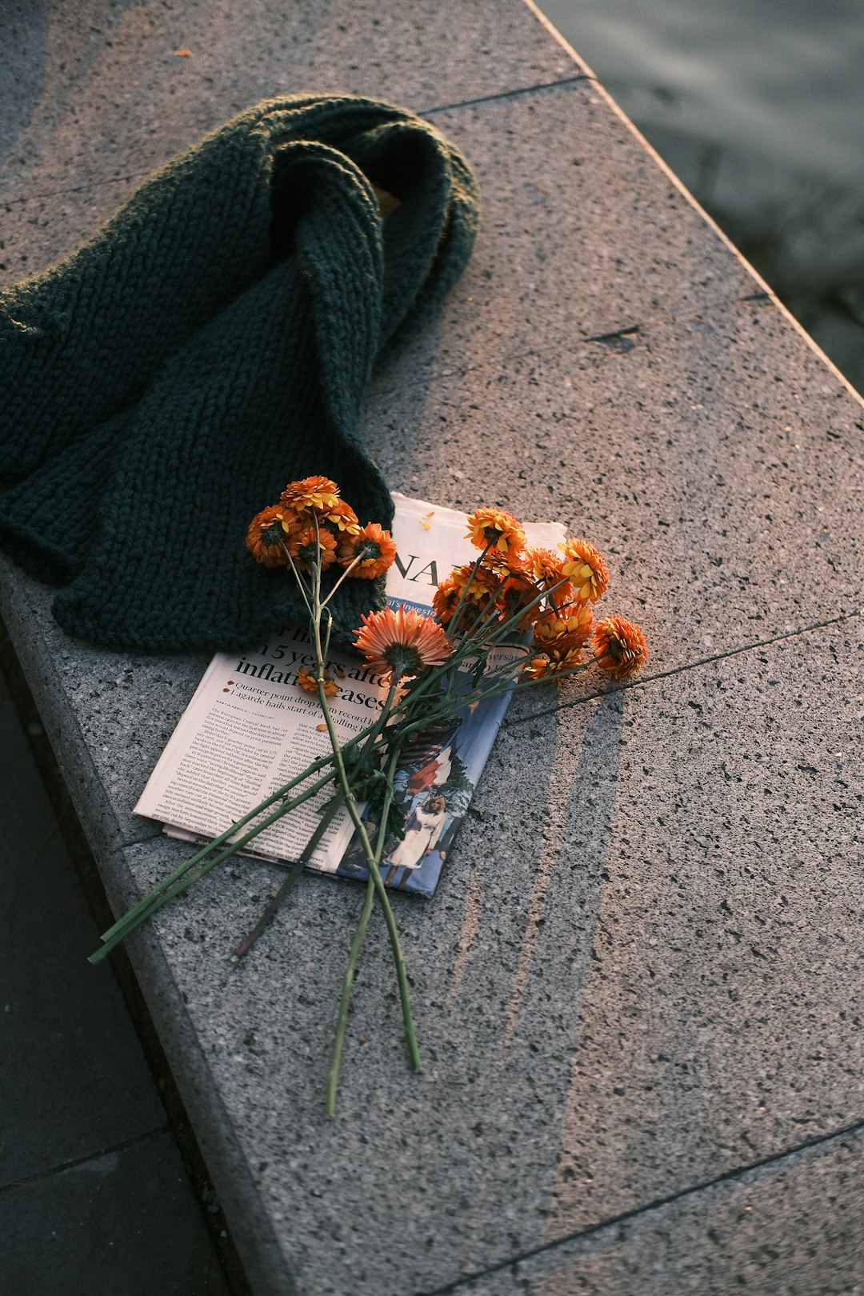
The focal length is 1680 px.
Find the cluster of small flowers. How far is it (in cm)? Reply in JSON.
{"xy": [541, 599], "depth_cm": 98.8}
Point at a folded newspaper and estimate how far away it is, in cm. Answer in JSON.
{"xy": [290, 731], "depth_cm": 103.2}
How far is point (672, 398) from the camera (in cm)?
124.2
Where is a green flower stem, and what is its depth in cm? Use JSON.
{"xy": [368, 856], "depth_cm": 92.8}
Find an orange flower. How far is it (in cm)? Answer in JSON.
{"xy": [402, 642], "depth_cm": 96.7}
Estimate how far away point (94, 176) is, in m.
1.347
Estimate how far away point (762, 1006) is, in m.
0.966
